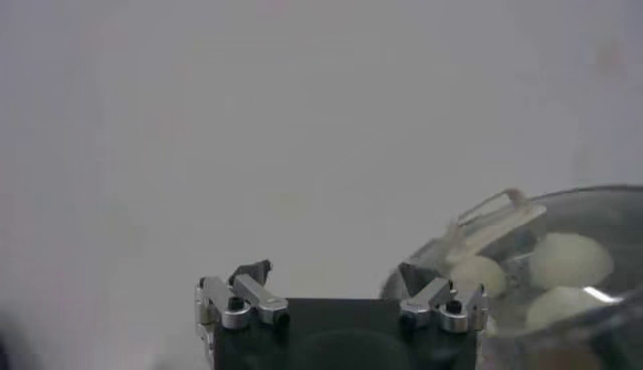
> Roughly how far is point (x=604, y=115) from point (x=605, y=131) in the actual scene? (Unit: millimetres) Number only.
33
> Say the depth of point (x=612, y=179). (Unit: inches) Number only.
26.3
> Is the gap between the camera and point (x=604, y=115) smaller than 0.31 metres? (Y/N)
N
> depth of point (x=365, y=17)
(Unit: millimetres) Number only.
671
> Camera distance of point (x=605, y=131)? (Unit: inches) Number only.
26.2
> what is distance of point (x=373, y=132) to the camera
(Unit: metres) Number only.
0.682
